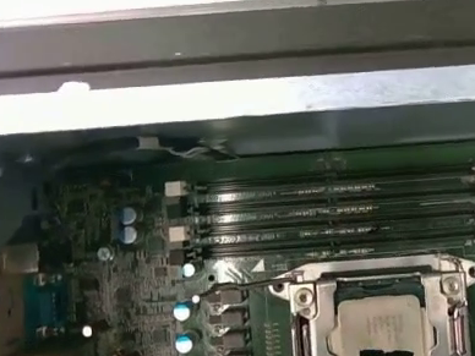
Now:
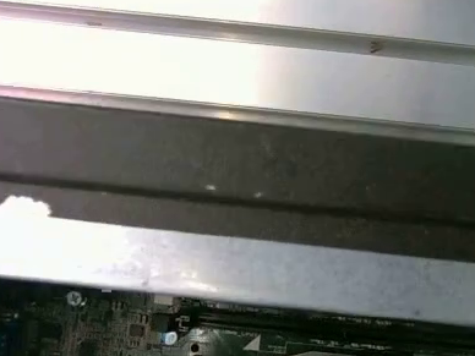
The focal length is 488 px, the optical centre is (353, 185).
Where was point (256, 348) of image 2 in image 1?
[262, 269]
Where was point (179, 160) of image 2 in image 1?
[158, 42]
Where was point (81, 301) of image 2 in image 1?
[110, 256]
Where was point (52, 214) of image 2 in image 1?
[91, 88]
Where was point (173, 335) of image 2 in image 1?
[190, 268]
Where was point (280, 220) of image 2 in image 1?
[223, 67]
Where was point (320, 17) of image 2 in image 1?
out of view
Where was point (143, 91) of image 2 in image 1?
hidden
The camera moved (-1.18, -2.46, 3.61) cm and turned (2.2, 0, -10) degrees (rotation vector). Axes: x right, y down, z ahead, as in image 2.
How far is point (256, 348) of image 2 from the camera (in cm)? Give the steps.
In image 1: (262, 269)
Lens distortion: small
Corrected for the turn = (262, 269) rotated by (-2.2, 0, 10) degrees = (246, 271)
Parallax in y = 271 − 348 = -77 px
Pixels from centre = 271 − 185 = 86 px
Depth = (focal length × move down − pixels from centre × move ahead) / parallax = (488 × (-2.46) − 86 × 3.61) / (-77) = (-1200.48 − 310.46) / (-77) = -1510.94 / (-77) = 19.6 cm
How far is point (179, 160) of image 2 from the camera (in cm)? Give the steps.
In image 1: (158, 42)
Lens distortion: small
Corrected for the turn = (158, 42) rotated by (-2.2, 0, 10) degrees = (186, 31)
Parallax in y = 31 − 160 = -129 px
Pixels from centre = 31 − 185 = -154 px
Depth = (focal length × move down − pixels from centre × move ahead) / parallax = (488 × (-2.46) − (-154) × 3.61) / (-129) = (-1200.48 − (-555.94)) / (-129) = -644.54 / (-129) = 5.0 cm
